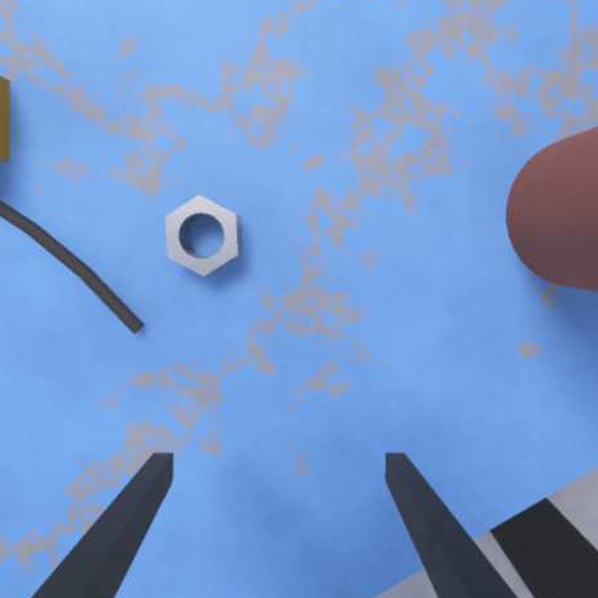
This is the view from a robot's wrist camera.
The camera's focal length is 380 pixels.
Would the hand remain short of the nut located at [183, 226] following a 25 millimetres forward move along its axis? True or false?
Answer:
True.
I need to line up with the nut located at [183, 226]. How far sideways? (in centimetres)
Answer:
left 4.6
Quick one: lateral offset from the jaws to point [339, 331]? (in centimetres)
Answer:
right 3.0
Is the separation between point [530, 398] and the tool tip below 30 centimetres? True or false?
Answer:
True.
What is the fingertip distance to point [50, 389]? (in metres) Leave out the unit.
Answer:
0.138
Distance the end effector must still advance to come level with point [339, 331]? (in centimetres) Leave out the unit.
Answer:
6.3
